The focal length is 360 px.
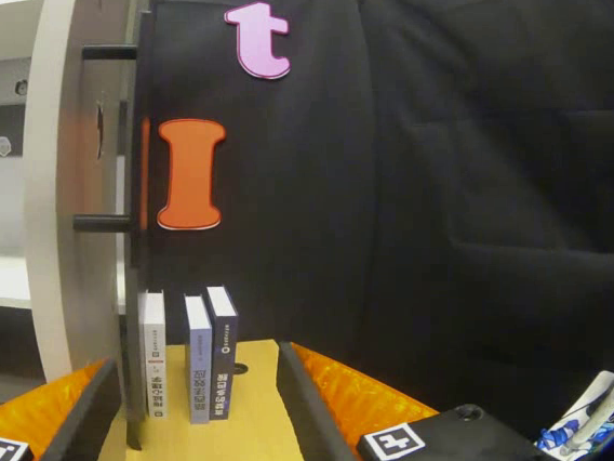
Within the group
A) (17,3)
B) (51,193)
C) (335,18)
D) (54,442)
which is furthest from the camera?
(335,18)

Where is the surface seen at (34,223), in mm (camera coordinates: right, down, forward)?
(-114, -2, 112)

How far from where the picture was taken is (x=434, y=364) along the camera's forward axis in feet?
2.93

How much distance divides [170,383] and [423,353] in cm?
69.6

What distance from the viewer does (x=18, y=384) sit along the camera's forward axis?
0.34 meters

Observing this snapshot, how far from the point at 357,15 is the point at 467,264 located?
920 mm

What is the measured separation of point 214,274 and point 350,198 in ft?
1.50

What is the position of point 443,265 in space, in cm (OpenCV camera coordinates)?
(38.7, 10.9, 90.2)

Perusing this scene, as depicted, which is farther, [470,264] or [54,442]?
[470,264]

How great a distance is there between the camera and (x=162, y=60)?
0.72 meters

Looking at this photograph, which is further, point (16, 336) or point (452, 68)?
point (452, 68)

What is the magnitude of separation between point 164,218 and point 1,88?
0.52 m

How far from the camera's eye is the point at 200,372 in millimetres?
495

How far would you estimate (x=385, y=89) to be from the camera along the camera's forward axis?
990 millimetres

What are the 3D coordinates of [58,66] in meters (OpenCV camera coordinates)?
(-0.101, -0.083, 0.104)

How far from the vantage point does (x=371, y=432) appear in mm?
85

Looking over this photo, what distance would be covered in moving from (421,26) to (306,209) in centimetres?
75.1

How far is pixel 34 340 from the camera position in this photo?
464 mm

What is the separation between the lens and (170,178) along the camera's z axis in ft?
2.54

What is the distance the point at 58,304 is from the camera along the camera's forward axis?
0.401 feet

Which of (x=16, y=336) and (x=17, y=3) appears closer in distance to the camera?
(x=17, y=3)

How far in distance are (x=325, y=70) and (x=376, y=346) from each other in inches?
37.33

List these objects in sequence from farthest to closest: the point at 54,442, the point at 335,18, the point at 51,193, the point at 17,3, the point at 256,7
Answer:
the point at 335,18 > the point at 256,7 > the point at 17,3 > the point at 51,193 > the point at 54,442
